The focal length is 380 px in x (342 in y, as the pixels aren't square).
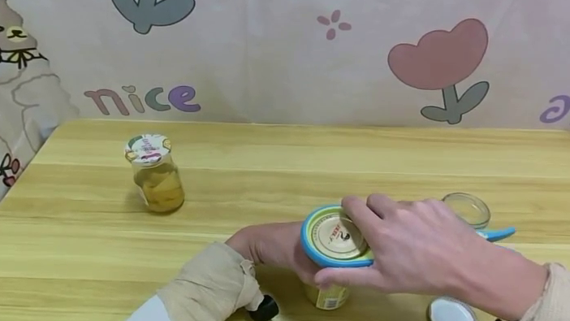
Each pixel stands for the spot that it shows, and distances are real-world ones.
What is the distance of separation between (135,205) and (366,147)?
1.282 feet

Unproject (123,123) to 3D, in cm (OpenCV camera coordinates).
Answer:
(-30.6, -7.7, 69.9)

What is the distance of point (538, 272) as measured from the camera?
300 mm

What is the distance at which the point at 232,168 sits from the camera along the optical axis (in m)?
0.614

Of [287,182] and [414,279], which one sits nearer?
[414,279]

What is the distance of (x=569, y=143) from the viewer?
0.699 meters

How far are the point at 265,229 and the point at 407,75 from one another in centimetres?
38.3

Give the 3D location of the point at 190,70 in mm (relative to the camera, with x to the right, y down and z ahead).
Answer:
(-158, -166, 621)

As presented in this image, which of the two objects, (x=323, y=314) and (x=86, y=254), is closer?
(x=323, y=314)

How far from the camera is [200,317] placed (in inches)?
14.65

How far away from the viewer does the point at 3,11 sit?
1.644 feet

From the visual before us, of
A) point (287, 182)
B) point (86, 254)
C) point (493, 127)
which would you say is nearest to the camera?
point (86, 254)

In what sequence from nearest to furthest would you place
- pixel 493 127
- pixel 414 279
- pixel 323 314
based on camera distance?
pixel 414 279, pixel 323 314, pixel 493 127

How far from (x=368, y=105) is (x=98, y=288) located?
20.60 inches

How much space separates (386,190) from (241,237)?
26.8 cm

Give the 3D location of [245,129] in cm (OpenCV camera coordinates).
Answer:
(-7.4, -6.4, 70.0)

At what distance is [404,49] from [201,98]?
35.3cm

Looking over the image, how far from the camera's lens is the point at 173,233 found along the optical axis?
0.531 meters

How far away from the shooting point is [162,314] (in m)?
0.354

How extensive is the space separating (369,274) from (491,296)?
0.305ft

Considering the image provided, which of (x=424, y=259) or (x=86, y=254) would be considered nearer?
(x=424, y=259)

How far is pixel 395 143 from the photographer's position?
0.666 metres

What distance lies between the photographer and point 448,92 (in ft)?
2.171
